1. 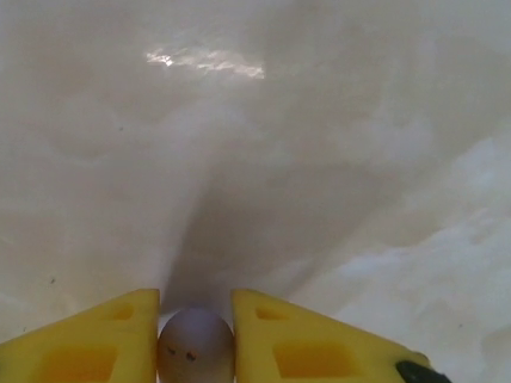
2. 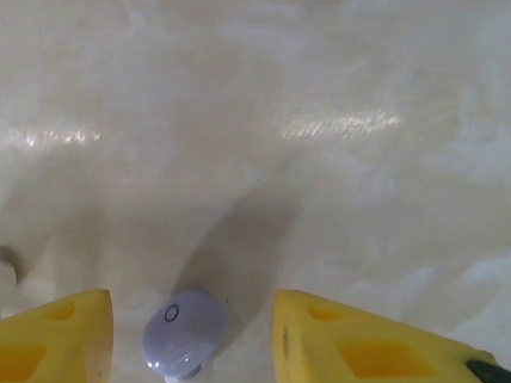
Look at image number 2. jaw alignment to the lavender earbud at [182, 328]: left 2 mm; down 15 mm
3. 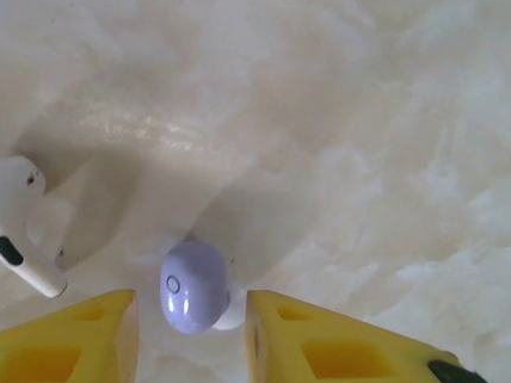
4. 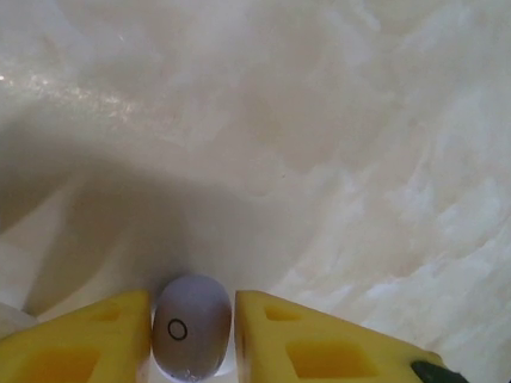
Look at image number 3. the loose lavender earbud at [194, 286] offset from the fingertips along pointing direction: 11 mm
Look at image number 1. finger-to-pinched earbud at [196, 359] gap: 11 mm
